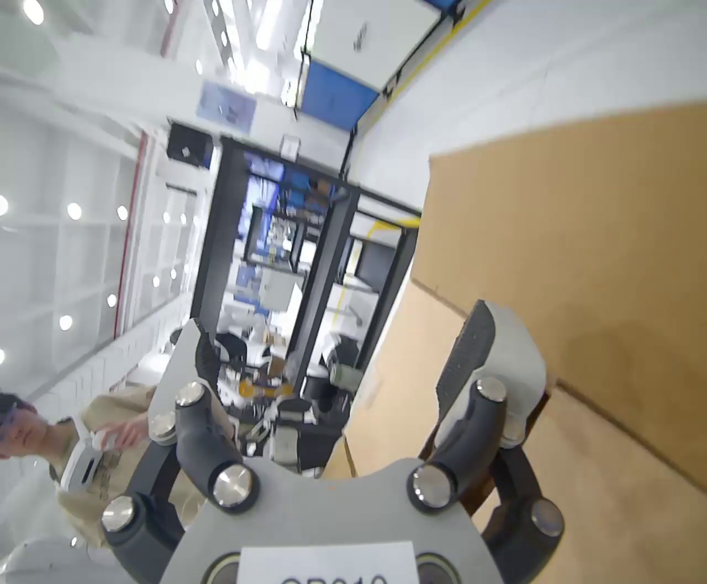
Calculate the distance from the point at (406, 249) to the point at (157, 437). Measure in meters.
roughly 1.12 meters
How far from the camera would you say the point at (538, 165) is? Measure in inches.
6 inches or so.
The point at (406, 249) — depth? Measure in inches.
The depth is 45 inches.
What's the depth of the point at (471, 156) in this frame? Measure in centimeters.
About 20 centimeters.
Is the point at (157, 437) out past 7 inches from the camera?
No
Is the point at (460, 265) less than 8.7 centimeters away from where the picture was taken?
No
